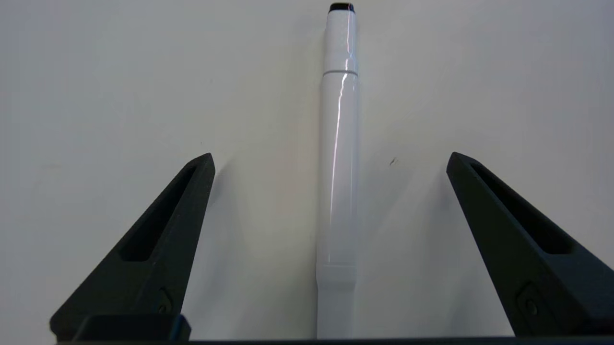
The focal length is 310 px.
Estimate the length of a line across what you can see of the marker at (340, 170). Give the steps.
Physical size ~ 1.6 cm
Opposite edges: (320, 170), (357, 171)
Size in the image = sqrt((357 - 320)**2 + (171 - 170)**2) = 37 px
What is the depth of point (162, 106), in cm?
14.8
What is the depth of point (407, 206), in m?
0.135
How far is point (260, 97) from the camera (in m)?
0.148
